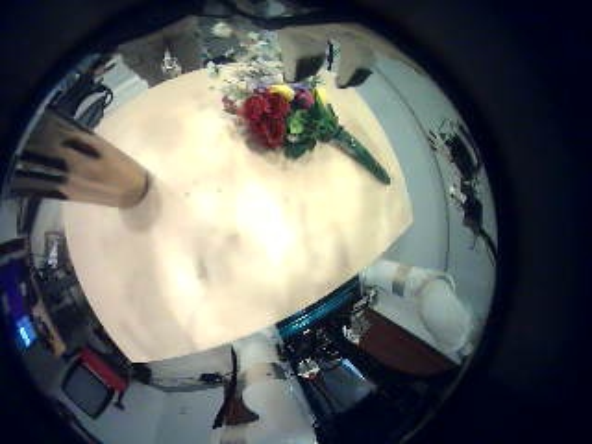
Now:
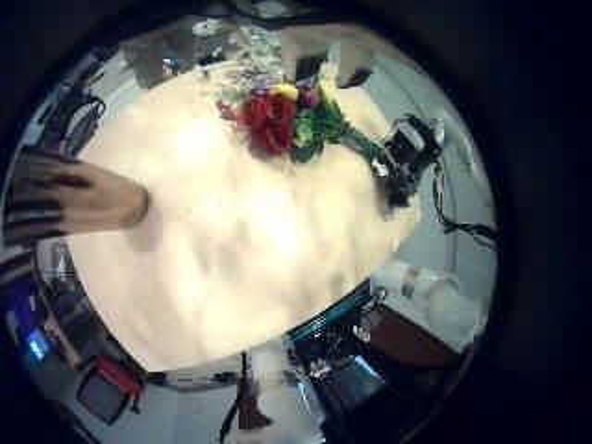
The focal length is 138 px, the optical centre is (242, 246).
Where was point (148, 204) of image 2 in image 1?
[149, 186]
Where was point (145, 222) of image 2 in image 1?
[143, 203]
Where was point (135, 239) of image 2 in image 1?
[132, 219]
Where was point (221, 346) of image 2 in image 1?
[207, 336]
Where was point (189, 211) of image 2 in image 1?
[188, 195]
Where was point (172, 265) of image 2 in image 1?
[166, 247]
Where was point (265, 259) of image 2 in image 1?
[257, 247]
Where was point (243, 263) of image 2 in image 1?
[235, 249]
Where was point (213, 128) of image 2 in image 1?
[217, 120]
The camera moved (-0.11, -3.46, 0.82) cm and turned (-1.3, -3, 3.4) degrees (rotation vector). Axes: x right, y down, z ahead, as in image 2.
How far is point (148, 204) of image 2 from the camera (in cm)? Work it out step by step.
In image 1: (149, 186)
Lens distortion: too large to triangulate
Depth ~ 24.9 cm
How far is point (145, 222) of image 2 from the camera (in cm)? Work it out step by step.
In image 1: (143, 203)
Lens distortion: too large to triangulate
Depth ~ 25.1 cm
